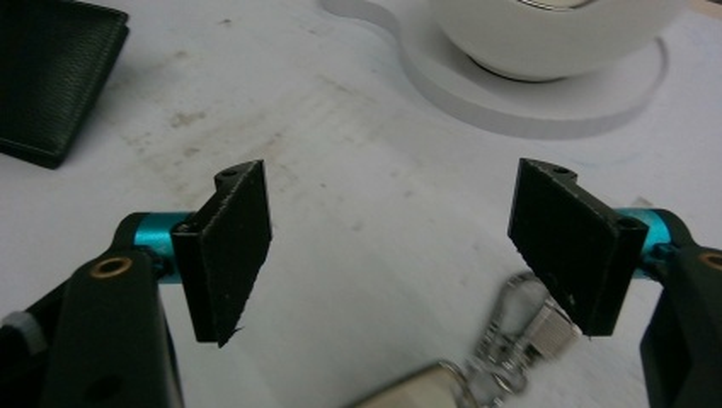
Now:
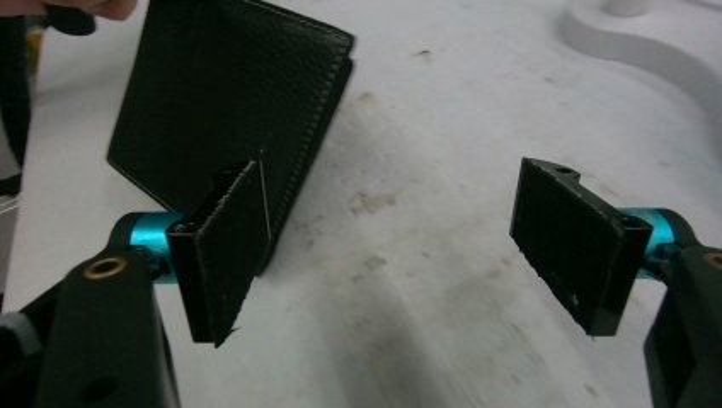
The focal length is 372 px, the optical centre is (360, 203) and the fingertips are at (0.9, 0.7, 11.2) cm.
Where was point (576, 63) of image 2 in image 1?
[331, 21]
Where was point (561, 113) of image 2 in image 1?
[319, 51]
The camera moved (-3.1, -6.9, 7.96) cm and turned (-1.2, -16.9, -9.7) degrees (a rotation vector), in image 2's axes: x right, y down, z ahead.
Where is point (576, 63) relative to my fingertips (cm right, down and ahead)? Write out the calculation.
Match in image 1: (331, 21)
Lens distortion: small
Corrected for the turn = (331, 21) rotated by (1.2, 16.9, 9.7) degrees = (476, 12)
Parallax in x = 476 - 576 = -100 px
Pixels from centre = 476 - 360 = 116 px
Depth = (focal length × move right - pixels from centre × move ahead) / parallax = (372 × (-3.1) - 116 × 7.96) / (-100) = (-1153.2 - 923.36) / (-100) = -2076.56 / (-100) = 20.8 cm
Right of the camera ≈ 12.3 cm
Down from the camera ≈ -7.9 cm
From the fingertips = (right, down, depth) - fingertips = (12.3, -7.9, 20.8) - (0.9, 0.7, 11.2) = (11.4, -8.6, 9.6) cm
Would closing now pinch that exact spot? no
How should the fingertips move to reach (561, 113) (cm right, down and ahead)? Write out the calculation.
Match in image 1: (319, 51)
Lens distortion: small
Corrected for the turn = (319, 51) rotated by (1.2, 16.9, 9.7) degrees = (457, 43)
Parallax in x = 457 - 561 = -104 px
Pixels from centre = 457 - 360 = 97 px
Depth = (focal length × move right - pixels from centre × move ahead) / parallax = (372 × (-3.1) - 97 × 7.96) / (-104) = (-1153.2 - 772.12) / (-104) = -1925.32 / (-104) = 18.5 cm
Right of the camera ≈ 10.1 cm
Down from the camera ≈ -4.6 cm
From the fingertips = (right, down, depth) - fingertips = (10.1, -4.6, 18.5) - (0.9, 0.7, 11.2) = (9.2, -5.3, 7.3) cm
Would closing now pinch that exact spot? no
